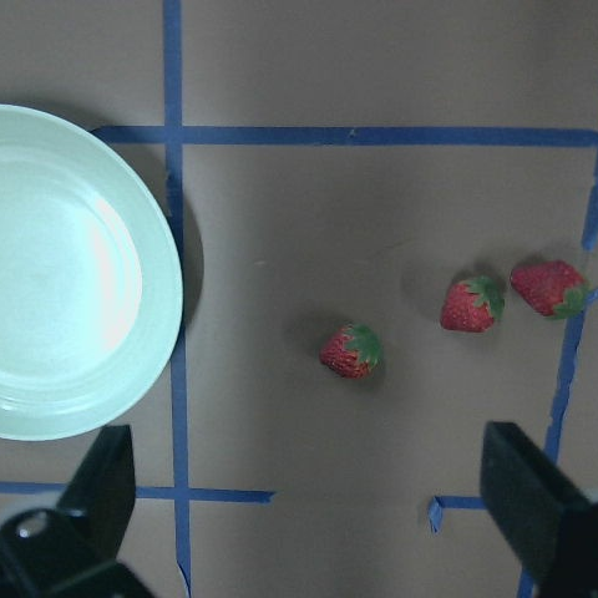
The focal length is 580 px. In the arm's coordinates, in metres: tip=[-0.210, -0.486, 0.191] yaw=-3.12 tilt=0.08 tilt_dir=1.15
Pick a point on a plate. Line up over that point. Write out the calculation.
Plate: at (20, 277)
Going straight down, the gripper lands at: (301, 273)
Error right in the picture ≈ -0.167 m
Error up in the picture ≈ 0.001 m
Picture right, in the arm's axes = (cos(yaw), sin(yaw)) = (cos(-3.12), sin(-3.12)) = (-1.000, -0.022)
Picture up, in the arm's axes = (-sin(yaw), cos(yaw)) = (0.022, -1.000)
Move = error right * picture right + error up * picture up = -0.167 * (-1.000, -0.022) + 0.001 * (0.022, -1.000) = (0.167, 0.003) m
Goal = tip + move = (-0.210, -0.486) + (0.167, 0.003) = (-0.043, -0.483) m
Distance to move = sqrt(0.167^2 + 0.003^2) = 0.167 m
Lined up before the move (within 0.02 m)? 0.167 >= 0.02, so no
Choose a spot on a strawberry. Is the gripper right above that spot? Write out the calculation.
Strawberry: at (351, 351)
Going straight down, the gripper lands at: (301, 273)
Error right in the picture ≈ 0.028 m
Error up in the picture ≈ -0.040 m
Picture right, in the arm's axes = (cos(yaw), sin(yaw)) = (cos(-3.12), sin(-3.12)) = (-1.000, -0.022)
Picture up, in the arm's axes = (-sin(yaw), cos(yaw)) = (0.022, -1.000)
Move = error right * picture right + error up * picture up = 0.028 * (-1.000, -0.022) + (-0.040) * (0.022, -1.000) = (-0.029, 0.039) m
Goal = tip + move = (-0.210, -0.486) + (-0.029, 0.039) = (-0.239, -0.447) m
Distance to move = sqrt((-0.029)^2 + 0.039^2) = 0.049 m
Lined up (within 0.02 m)? 0.049 >= 0.02, so no
